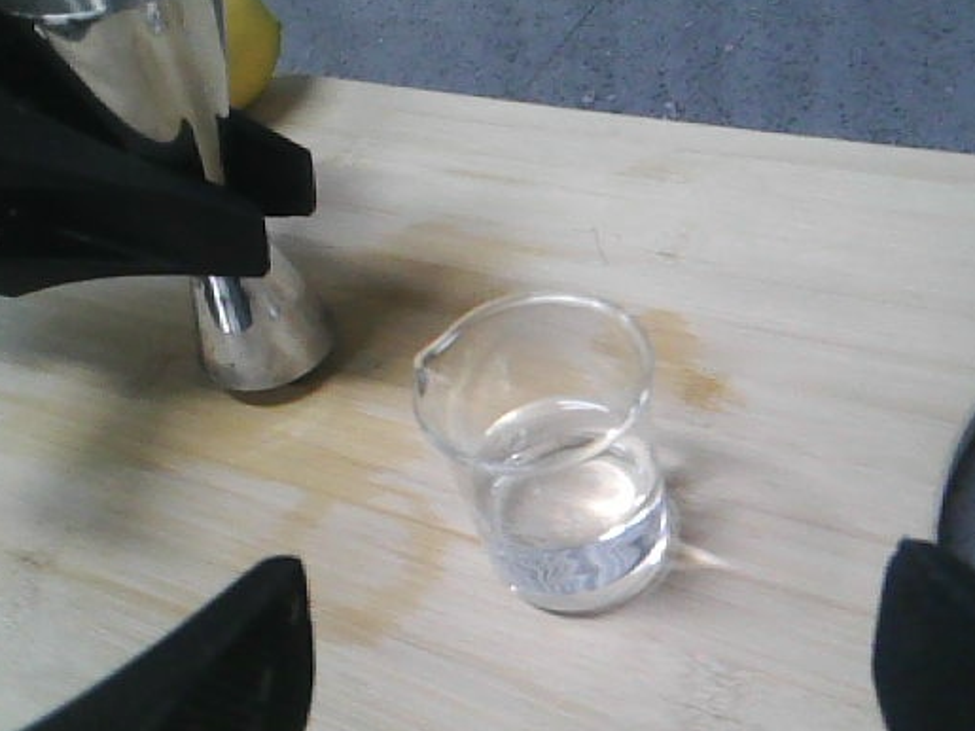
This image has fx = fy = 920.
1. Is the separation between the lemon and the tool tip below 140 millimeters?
no
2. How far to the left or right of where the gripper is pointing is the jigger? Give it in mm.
left by 102 millimeters
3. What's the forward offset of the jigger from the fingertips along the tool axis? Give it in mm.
119 millimeters
